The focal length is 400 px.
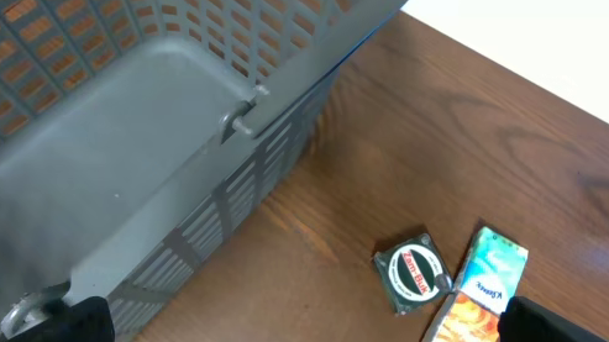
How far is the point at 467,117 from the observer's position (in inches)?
19.84

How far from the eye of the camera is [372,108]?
497mm

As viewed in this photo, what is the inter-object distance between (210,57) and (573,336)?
1.563 feet

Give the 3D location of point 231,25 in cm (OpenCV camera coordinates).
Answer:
(-7.3, -14.5, 40.3)

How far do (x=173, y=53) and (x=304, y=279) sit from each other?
313mm

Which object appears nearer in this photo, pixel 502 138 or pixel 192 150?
pixel 192 150

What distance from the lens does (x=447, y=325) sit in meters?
0.38

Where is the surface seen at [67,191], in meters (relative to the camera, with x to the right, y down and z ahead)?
(-0.248, 0.022, 0.415)

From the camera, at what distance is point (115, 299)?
0.21 m

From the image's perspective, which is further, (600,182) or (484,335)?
(600,182)

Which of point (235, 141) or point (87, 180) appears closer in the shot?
point (235, 141)

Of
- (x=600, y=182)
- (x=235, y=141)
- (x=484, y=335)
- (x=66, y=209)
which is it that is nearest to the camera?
(x=235, y=141)

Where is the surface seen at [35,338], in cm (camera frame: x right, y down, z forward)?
(-5.1, 3.2, 7.4)

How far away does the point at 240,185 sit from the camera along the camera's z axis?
26.6cm

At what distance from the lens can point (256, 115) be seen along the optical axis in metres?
0.17

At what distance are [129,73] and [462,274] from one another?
436 millimetres

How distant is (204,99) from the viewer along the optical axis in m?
0.47

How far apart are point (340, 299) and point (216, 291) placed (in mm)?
124

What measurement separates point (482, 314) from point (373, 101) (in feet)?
0.88

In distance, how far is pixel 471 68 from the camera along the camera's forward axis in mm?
536

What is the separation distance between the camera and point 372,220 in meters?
0.44

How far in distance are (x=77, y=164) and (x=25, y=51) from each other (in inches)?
4.80

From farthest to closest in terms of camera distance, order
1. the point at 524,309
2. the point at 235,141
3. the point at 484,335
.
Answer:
the point at 484,335 > the point at 235,141 > the point at 524,309
